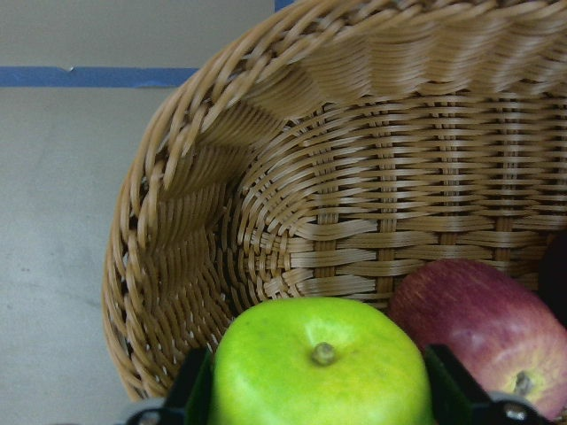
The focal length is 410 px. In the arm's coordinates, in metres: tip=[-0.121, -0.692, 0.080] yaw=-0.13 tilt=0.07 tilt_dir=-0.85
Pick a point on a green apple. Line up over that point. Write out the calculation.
Green apple: at (322, 360)
Spot straight below the gripper: (300, 298)
Gap right in the picture ≈ -0.001 m
Gap up in the picture ≈ 0.014 m (measured parallel to the ground, though from here the point appears below the landing spot)
Picture right, in the arm's axes = (cos(yaw), sin(yaw)) = (cos(-0.13), sin(-0.13)) = (0.992, -0.130)
Picture up, in the arm's axes = (-sin(yaw), cos(yaw)) = (0.130, 0.992)
Move = gap right * picture right + gap up * picture up = -0.001 * (0.992, -0.130) + 0.014 * (0.130, 0.992) = (0.001, 0.014) m
Target = tip + move = (-0.121, -0.692) + (0.001, 0.014) = (-0.120, -0.678) m
Length of the move = sqrt(0.001^2 + 0.014^2) = 0.014 m
Lined up before moving (within 0.02 m)? 0.014 < 0.02, so yes
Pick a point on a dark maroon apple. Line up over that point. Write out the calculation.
Dark maroon apple: at (462, 305)
Spot straight below the gripper: (300, 298)
Gap right in the picture ≈ 0.066 m
Gap up in the picture ≈ 0.013 m
Picture right, in the arm's axes = (cos(yaw), sin(yaw)) = (cos(-0.13), sin(-0.13)) = (0.992, -0.130)
Picture up, in the arm's axes = (-sin(yaw), cos(yaw)) = (0.130, 0.992)
Move = gap right * picture right + gap up * picture up = 0.066 * (0.992, -0.130) + 0.013 * (0.130, 0.992) = (0.067, 0.004) m
Target = tip + move = (-0.121, -0.692) + (0.067, 0.004) = (-0.054, -0.688) m
Length of the move = sqrt(0.067^2 + 0.004^2) = 0.067 m
Lined up before moving (within 0.02 m)? 0.067 >= 0.02, so no
